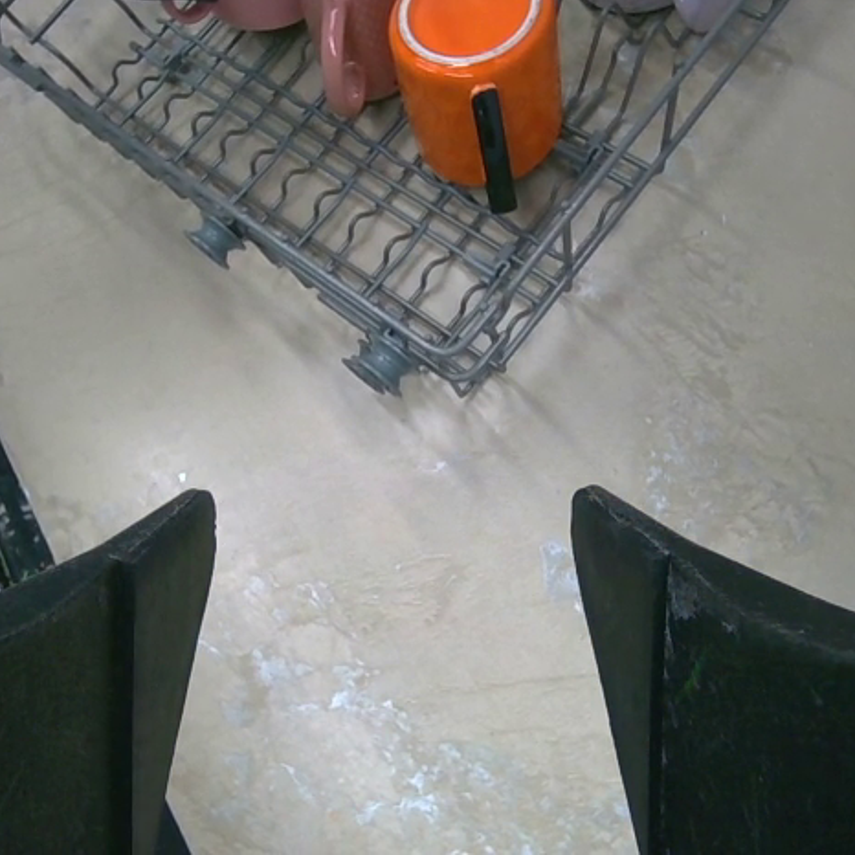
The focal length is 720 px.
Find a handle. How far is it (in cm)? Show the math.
Location: (485, 98)
Opposite edges: (483, 87), (504, 212)
Size in pixels = sqrt((504 - 483)^2 + (212 - 87)^2) = 127 px
Actual size: about 6.3 cm
Distance from the camera = focal length * actual size / size in pixels = 720 * 6.3 / 127 = 35.7 cm
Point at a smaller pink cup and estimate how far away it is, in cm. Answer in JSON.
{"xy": [261, 2], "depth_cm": 44.4}
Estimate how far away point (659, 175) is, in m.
0.405
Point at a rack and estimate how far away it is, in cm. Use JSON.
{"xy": [448, 285], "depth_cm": 41.9}
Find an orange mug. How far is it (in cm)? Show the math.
Location: (472, 37)
Opposite edges: (403, 96), (561, 88)
Size in pixels = sqrt((561 - 403)^2 + (96 - 88)^2) = 158 px
Actual size: about 8.3 cm
Distance from the camera = focal length * actual size / size in pixels = 720 * 8.3 / 158 = 37.8 cm
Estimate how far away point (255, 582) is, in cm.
40.6
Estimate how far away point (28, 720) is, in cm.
7.4
